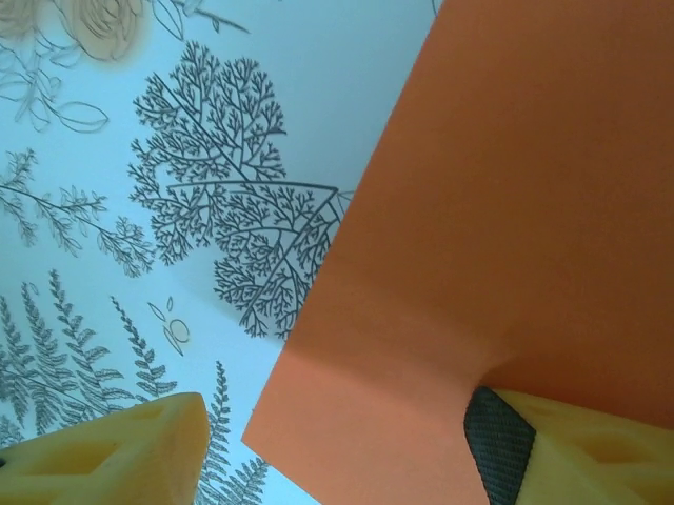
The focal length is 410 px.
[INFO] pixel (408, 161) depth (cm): 8
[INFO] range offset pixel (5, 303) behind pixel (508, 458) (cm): 8
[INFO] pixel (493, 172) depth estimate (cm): 8
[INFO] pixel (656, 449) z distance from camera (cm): 6
